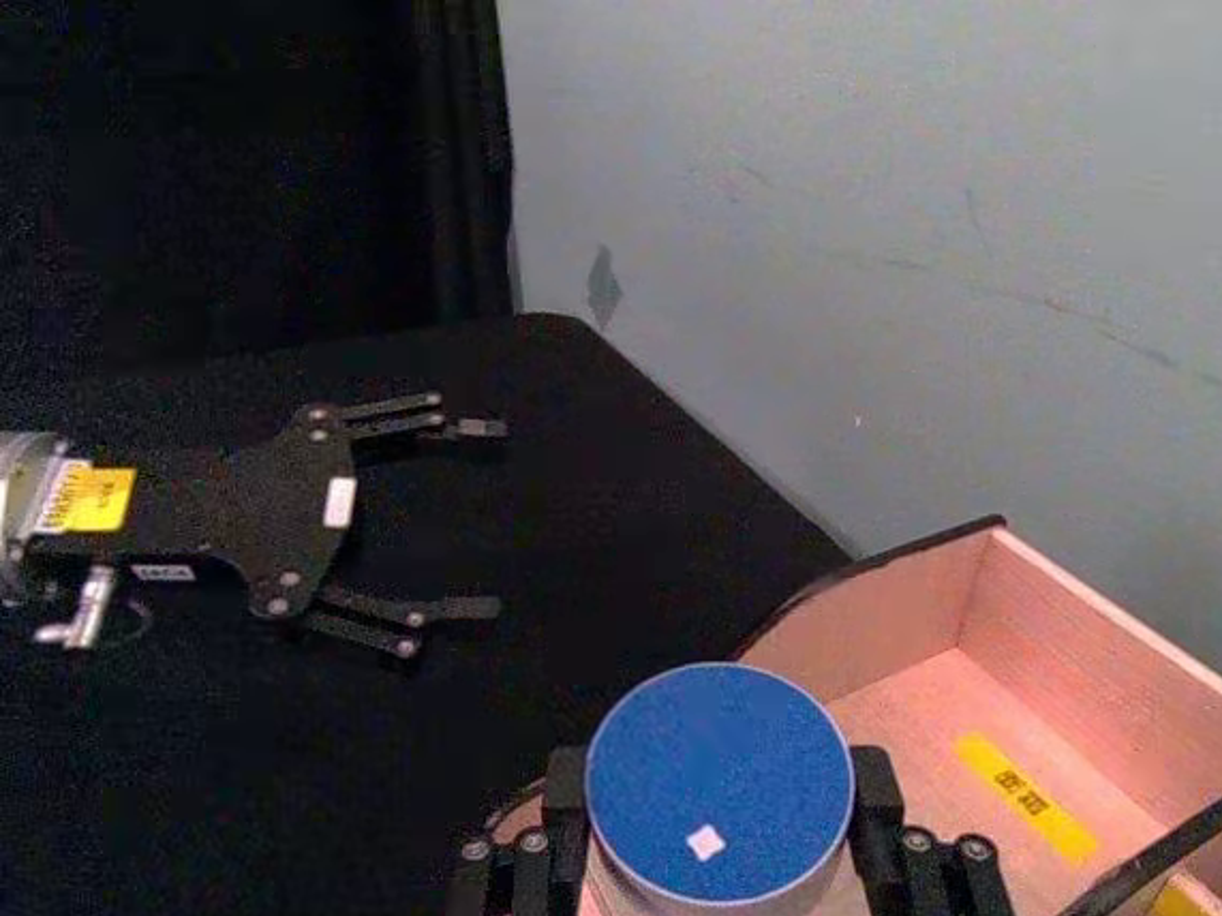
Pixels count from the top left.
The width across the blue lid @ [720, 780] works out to five centimetres.
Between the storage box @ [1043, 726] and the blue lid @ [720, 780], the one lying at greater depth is the storage box.
